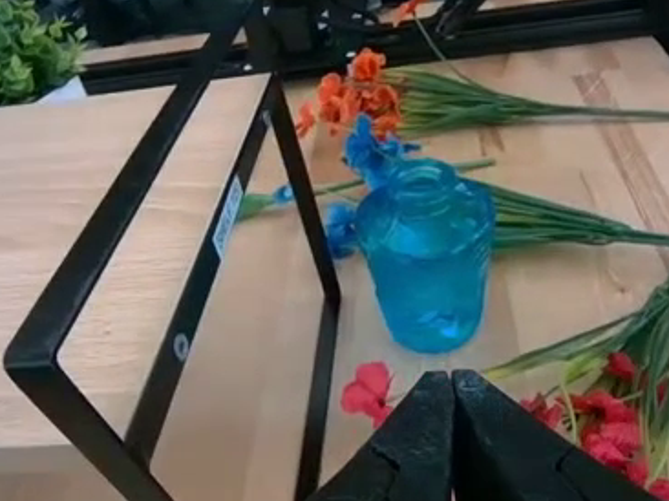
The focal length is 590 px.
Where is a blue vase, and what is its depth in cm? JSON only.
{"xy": [426, 216], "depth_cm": 28.5}
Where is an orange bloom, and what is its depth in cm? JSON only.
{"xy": [404, 10], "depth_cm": 60.4}
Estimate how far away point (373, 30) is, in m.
0.612
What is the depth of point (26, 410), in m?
0.145
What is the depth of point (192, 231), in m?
0.192
